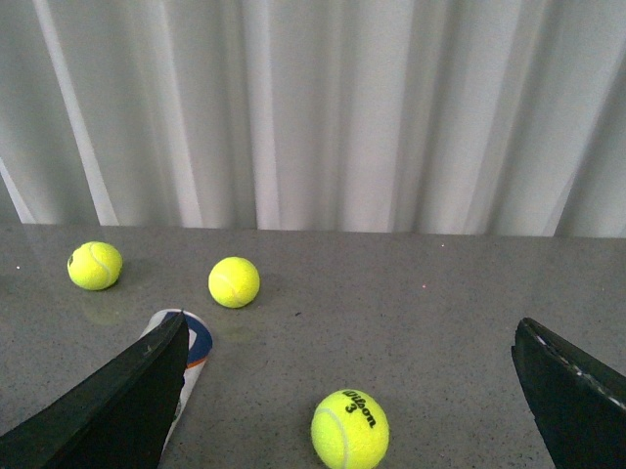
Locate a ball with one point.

(348, 428)

